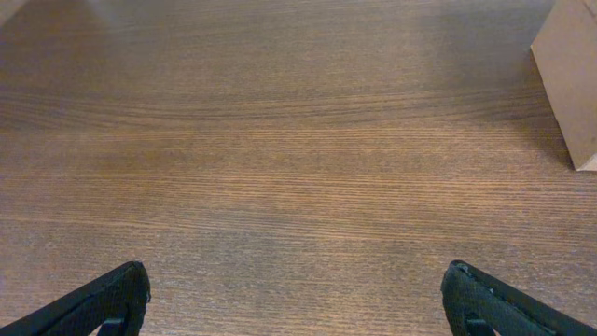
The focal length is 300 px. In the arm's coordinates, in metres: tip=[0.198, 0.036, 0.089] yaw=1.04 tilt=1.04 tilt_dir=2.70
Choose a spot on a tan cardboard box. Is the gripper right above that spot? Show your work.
Tan cardboard box: pixel (564, 45)
Going straight down, the gripper lands at: (324, 318)
Gap right in the picture ≈ 0.186 m
Gap up in the picture ≈ 0.172 m
Picture right, in the arm's axes = (cos(yaw), sin(yaw)) = (cos(1.04), sin(1.04)) = (0.506, 0.862)
Picture up, in the arm's axes = (-sin(yaw), cos(yaw)) = (-0.862, 0.506)
Move = gap right · picture right + gap up · picture up = 0.186 · (0.506, 0.862) + 0.172 · (-0.862, 0.506) = (-0.054, 0.247) m
Target = tip + move = (0.198, 0.036) + (-0.054, 0.247) = (0.144, 0.283) m
Length of the move = √((-0.054)² + 0.247²) = 0.253 m
Lined up (within 0.02 m)? 0.253 ≥ 0.02, so no
